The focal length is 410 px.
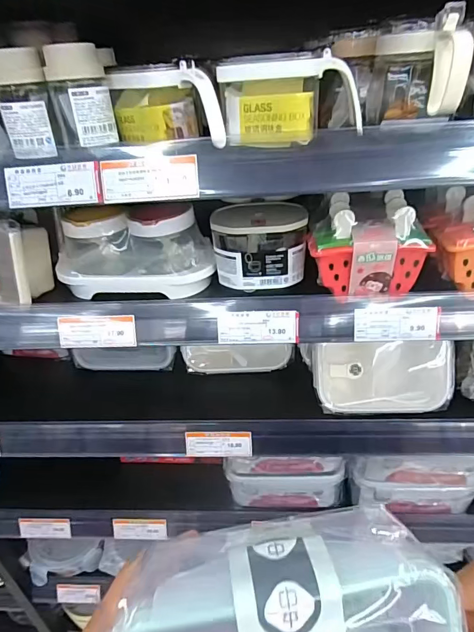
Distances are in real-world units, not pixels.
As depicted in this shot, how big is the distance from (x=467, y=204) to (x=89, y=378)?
63.4 centimetres

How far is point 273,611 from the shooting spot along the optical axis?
18.9cm

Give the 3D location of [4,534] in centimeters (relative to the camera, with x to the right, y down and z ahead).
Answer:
(-43.1, 40.5, 76.2)

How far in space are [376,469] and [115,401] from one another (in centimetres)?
45.2

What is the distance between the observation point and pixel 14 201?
1.359ft

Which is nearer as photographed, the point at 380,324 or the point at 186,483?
the point at 380,324

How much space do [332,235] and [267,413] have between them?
379 mm

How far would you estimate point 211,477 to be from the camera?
0.82 meters

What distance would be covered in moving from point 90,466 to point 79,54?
70.9 centimetres

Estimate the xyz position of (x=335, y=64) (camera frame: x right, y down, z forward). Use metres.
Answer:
(0.088, -0.224, 0.366)

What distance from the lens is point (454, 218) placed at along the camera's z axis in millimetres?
468

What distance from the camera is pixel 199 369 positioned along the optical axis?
0.69 metres

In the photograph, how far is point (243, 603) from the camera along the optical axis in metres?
0.19

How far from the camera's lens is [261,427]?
635mm

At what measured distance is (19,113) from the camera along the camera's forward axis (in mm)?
393

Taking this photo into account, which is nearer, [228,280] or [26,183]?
[26,183]

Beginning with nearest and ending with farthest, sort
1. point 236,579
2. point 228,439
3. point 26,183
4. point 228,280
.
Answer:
point 236,579
point 26,183
point 228,280
point 228,439

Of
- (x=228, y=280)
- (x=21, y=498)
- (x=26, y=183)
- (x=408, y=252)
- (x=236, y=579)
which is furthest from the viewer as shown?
(x=21, y=498)

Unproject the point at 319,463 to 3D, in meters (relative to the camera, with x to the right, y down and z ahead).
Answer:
(0.130, 0.232, 0.645)

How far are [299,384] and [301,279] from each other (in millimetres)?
261

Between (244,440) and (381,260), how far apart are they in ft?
1.03

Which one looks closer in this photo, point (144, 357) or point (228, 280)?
point (228, 280)

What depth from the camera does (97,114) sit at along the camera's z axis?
398mm
